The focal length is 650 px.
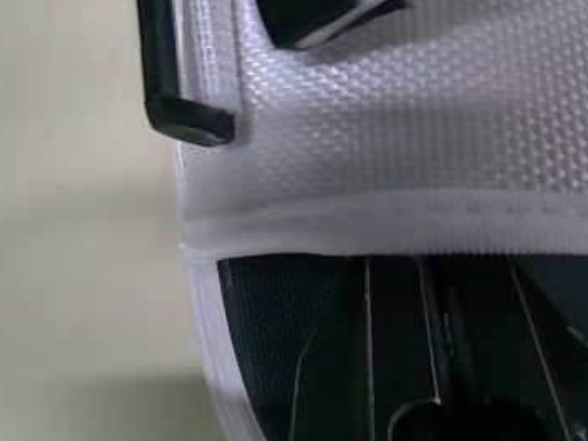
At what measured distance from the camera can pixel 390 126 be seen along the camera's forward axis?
0.080 metres

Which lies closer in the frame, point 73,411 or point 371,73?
point 371,73

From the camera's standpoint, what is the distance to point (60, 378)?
0.113m

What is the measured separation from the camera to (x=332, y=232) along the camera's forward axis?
8.4 centimetres

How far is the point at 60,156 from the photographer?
4.84 inches

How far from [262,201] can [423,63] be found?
28mm

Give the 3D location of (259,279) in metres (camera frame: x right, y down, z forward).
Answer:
(-0.005, 0.009, 0.100)

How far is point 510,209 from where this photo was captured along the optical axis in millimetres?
78

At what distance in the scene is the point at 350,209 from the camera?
0.270 feet

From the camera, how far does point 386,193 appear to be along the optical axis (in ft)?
0.263

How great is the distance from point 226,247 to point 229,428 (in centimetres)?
3.3

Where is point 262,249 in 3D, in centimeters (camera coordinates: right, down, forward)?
(-0.4, 0.4, 9.2)

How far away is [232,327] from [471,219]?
0.144ft

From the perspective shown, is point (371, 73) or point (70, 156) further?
point (70, 156)

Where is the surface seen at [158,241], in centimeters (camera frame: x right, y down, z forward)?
(-2.4, 0.4, 12.0)

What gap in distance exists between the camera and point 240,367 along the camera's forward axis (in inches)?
4.14

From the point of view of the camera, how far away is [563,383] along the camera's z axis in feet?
0.206

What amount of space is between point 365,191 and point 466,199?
1.3cm

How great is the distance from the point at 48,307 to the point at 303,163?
5.7 cm

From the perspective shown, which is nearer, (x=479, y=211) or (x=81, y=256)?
(x=479, y=211)

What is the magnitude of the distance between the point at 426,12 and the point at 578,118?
0.95 inches
